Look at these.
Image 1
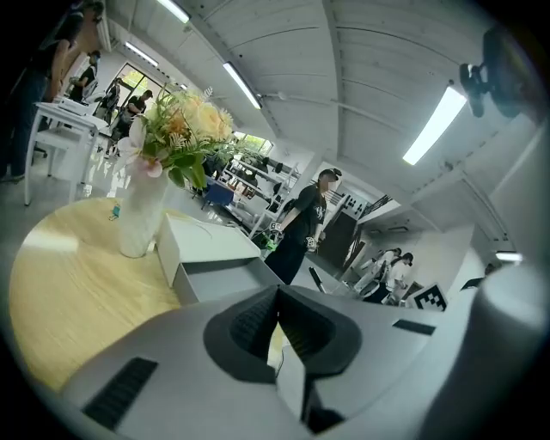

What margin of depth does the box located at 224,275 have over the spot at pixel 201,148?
0.17 metres
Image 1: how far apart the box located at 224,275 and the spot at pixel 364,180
3.33 metres
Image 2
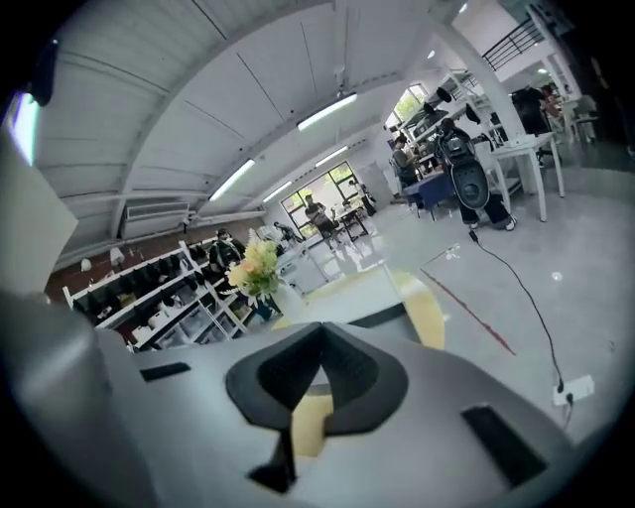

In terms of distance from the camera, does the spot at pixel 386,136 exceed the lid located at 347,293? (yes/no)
yes
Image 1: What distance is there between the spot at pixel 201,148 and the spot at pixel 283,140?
4.07 metres
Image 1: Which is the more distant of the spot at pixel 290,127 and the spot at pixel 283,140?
the spot at pixel 283,140
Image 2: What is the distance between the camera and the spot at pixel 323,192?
4.66 metres
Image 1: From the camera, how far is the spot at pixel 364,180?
2.55 metres
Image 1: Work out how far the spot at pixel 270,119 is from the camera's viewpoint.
2.91 metres
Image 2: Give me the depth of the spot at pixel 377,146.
4.36 metres
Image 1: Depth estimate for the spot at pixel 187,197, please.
2.63 metres
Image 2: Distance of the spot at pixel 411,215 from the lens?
2.98 metres
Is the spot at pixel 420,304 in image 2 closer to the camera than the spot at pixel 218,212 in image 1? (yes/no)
yes
